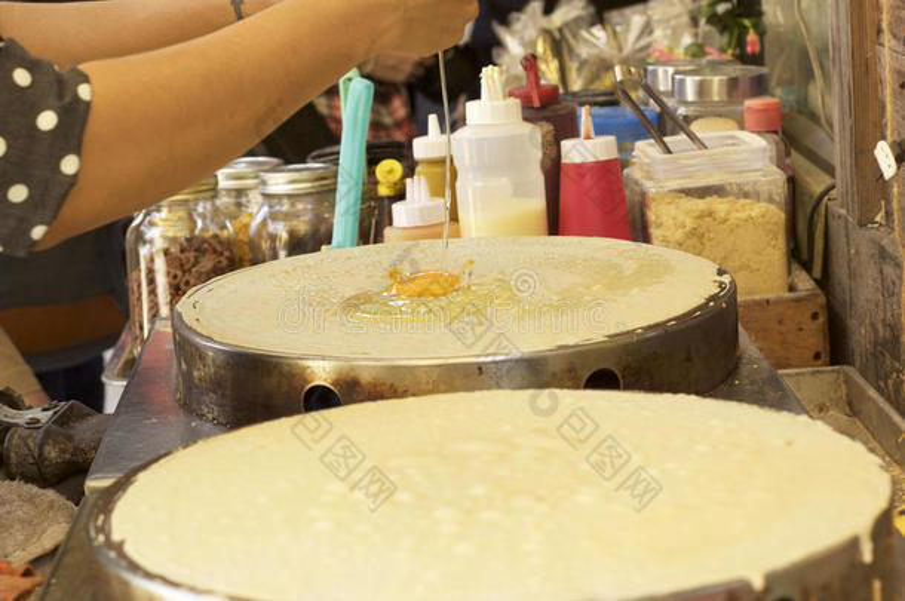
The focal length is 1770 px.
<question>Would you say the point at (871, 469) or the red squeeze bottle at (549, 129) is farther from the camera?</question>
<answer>The red squeeze bottle at (549, 129) is deeper.</answer>
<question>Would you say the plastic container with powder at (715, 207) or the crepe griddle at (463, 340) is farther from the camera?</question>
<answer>The plastic container with powder is deeper.</answer>
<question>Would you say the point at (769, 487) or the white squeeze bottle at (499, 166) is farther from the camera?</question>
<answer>The white squeeze bottle at (499, 166) is deeper.</answer>
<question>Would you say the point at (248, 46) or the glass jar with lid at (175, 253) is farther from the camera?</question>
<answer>The glass jar with lid at (175, 253) is deeper.</answer>
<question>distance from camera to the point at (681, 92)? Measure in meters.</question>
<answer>Roughly 1.901 meters.</answer>
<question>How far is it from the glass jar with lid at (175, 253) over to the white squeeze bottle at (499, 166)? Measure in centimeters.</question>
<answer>Somewhere around 33.2 centimeters.</answer>
